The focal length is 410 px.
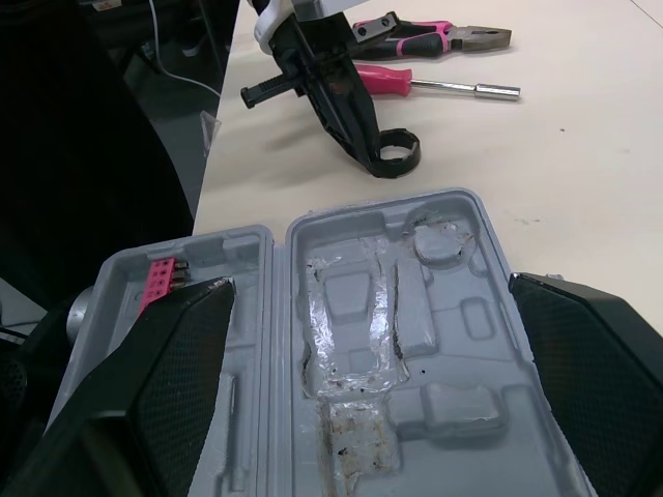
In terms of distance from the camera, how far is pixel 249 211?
1.080 ft

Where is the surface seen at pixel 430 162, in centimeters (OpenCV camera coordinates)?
(7.1, -6.2, 30.1)

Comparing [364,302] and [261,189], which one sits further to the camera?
[261,189]

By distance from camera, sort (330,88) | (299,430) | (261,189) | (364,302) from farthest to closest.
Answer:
(261,189), (330,88), (364,302), (299,430)

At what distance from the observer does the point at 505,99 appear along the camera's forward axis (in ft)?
1.068

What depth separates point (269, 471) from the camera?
0.566ft

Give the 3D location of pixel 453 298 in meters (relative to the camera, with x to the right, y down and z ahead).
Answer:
(0.064, 0.028, 0.219)

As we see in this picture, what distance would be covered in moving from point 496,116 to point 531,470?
24.9 centimetres

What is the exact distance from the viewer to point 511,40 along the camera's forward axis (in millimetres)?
374

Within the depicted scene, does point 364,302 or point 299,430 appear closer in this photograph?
point 299,430

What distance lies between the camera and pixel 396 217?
25.0 centimetres

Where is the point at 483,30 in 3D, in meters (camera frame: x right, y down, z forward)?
(0.135, -0.195, 0.367)

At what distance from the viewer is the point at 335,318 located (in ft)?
0.747

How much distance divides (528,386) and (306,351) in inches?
4.21

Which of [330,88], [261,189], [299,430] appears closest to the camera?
[299,430]

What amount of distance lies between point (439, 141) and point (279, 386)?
21.6 cm

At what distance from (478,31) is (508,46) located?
31 mm

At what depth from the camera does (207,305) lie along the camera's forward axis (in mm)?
85

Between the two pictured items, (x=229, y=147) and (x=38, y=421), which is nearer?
(x=38, y=421)

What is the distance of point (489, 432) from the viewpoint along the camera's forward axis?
0.178m

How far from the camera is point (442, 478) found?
17.4 centimetres

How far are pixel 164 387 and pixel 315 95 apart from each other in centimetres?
26.4

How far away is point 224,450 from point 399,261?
0.132 metres
